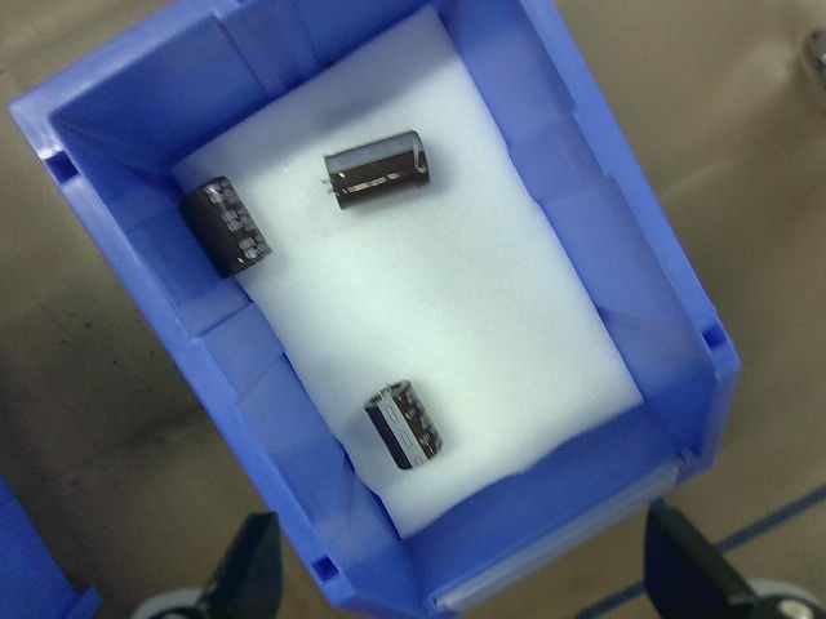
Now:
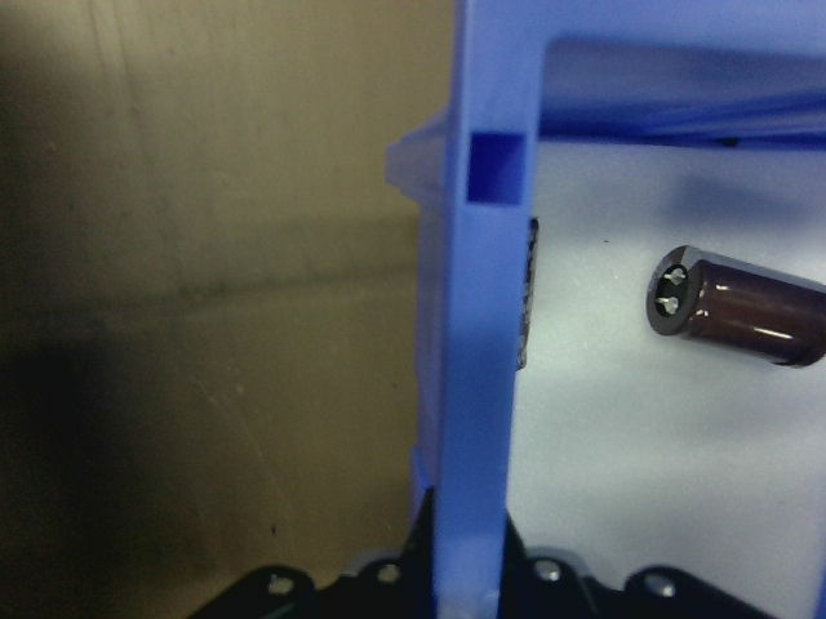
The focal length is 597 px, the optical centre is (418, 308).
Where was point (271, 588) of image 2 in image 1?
on the gripper
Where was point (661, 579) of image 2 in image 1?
on the gripper
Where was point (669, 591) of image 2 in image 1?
on the gripper
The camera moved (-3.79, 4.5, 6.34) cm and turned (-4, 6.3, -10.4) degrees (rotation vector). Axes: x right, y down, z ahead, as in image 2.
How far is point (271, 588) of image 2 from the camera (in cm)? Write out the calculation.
Match in image 1: it moves with the camera, so can't triangulate
Depth: about 11.0 cm
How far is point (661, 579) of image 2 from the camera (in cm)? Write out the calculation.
Match in image 1: it moves with the camera, so can't triangulate
Depth: about 11.0 cm
